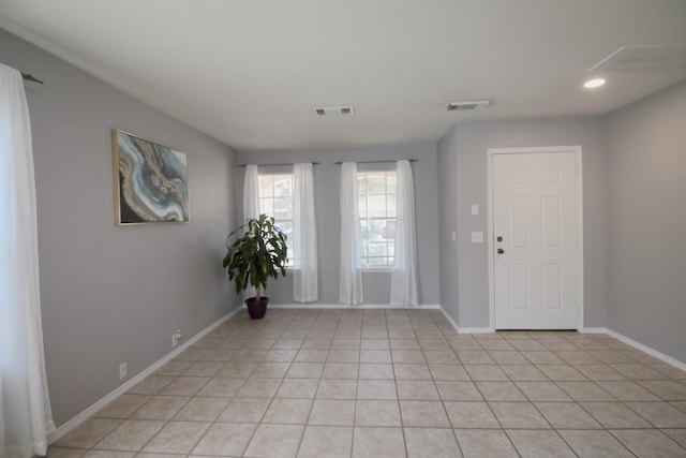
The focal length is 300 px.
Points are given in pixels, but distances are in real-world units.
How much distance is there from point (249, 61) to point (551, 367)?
358 centimetres

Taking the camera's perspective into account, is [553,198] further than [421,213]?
No

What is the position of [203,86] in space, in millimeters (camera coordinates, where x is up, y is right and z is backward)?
(1169, -1147, -2494)

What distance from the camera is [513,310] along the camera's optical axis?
11.8 feet

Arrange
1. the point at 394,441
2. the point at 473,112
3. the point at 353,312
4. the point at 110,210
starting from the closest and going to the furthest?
1. the point at 394,441
2. the point at 110,210
3. the point at 473,112
4. the point at 353,312

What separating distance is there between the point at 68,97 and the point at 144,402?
90.6 inches

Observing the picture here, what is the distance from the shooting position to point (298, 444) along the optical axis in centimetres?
188

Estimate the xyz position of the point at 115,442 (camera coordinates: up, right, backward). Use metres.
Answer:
(-1.36, -1.45, -1.93)

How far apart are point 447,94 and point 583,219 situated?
2.26 meters

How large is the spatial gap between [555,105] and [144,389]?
183 inches

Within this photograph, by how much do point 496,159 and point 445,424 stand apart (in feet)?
9.31

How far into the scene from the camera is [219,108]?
9.87ft

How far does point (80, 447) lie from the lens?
1.89 meters

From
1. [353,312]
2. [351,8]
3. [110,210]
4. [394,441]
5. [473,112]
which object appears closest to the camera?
[351,8]

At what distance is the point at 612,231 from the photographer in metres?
3.39

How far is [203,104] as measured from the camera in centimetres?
289

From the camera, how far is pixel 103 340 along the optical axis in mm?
2324

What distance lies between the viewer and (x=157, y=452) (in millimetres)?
1848

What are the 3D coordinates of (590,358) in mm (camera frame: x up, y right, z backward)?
(-1241, 2365, -2910)

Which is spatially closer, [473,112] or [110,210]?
[110,210]

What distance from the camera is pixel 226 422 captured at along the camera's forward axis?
2119 millimetres

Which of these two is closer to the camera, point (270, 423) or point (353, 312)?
point (270, 423)

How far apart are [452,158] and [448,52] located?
1.85 meters
